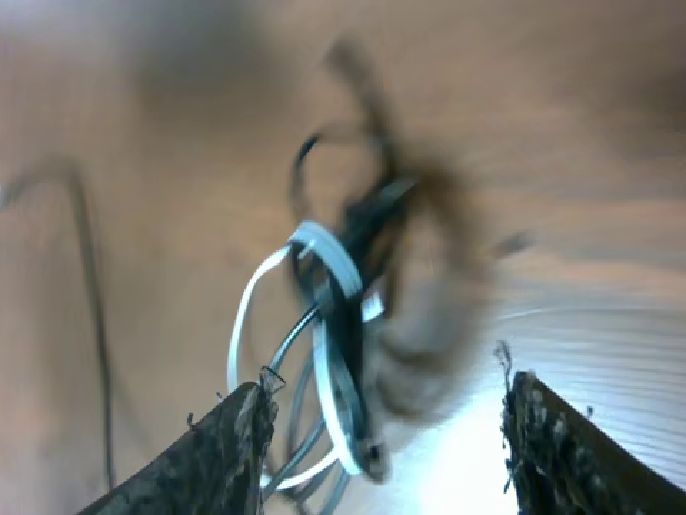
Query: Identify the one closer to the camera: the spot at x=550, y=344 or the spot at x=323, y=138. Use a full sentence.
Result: Looking at the spot at x=550, y=344 and the spot at x=323, y=138, the camera sits closer to the spot at x=550, y=344.
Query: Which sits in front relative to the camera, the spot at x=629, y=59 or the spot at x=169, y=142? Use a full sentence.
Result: Looking at the spot at x=629, y=59 and the spot at x=169, y=142, what sits nearer the lens is the spot at x=629, y=59.
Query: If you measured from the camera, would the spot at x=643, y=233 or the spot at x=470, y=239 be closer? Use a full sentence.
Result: Between the spot at x=470, y=239 and the spot at x=643, y=233, the nearer to the camera turns out to be the spot at x=643, y=233.
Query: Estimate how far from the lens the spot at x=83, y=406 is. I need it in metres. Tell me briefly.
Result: The spot at x=83, y=406 is at a depth of 0.440 m.
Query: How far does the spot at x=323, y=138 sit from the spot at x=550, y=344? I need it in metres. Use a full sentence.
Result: Measured in 3D, the distance from the spot at x=550, y=344 to the spot at x=323, y=138 is 0.167 m.
